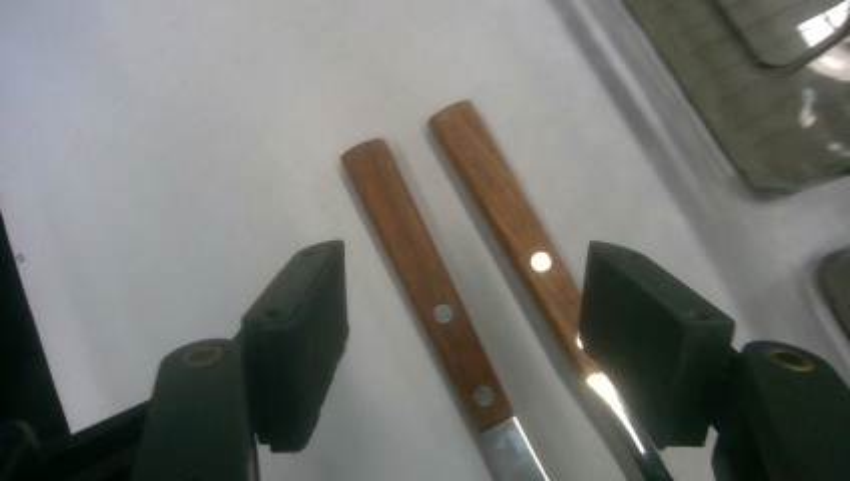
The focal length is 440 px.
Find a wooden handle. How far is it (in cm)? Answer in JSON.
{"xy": [367, 161], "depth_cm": 14.3}
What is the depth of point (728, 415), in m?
0.06
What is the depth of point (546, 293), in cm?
13.4
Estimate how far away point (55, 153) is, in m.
0.15
